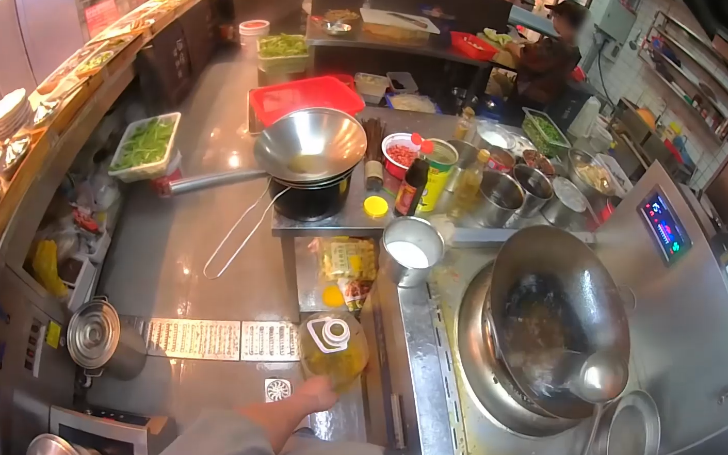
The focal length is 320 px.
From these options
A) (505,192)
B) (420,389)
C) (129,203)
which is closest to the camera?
(420,389)

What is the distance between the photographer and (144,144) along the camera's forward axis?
1.64 meters

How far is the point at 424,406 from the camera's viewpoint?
0.56 m

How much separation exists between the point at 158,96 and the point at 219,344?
1.80 metres

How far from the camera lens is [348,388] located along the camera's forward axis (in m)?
1.28

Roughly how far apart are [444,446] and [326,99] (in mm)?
1094

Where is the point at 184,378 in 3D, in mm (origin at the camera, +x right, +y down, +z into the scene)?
(-846, 704, 1212)

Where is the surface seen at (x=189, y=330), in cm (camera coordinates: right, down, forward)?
(-89.1, 51.8, 139.5)

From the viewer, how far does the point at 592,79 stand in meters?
2.83

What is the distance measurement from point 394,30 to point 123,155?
5.993 feet

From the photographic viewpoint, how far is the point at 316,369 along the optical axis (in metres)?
1.19

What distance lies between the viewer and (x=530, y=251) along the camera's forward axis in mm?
659

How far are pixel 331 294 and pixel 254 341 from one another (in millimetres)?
460

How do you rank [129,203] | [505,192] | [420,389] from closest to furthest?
[420,389]
[505,192]
[129,203]

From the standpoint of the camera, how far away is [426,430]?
1.736 feet

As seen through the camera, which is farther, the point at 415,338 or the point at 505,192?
the point at 505,192

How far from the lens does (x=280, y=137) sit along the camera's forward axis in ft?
2.40

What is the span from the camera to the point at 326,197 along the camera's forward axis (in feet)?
2.72

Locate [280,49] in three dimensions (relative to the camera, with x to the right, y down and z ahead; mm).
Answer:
(-561, -1233, 1901)

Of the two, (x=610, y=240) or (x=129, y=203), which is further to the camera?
(x=129, y=203)

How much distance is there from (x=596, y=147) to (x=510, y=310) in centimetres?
322.2

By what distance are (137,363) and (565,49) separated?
2.97 meters
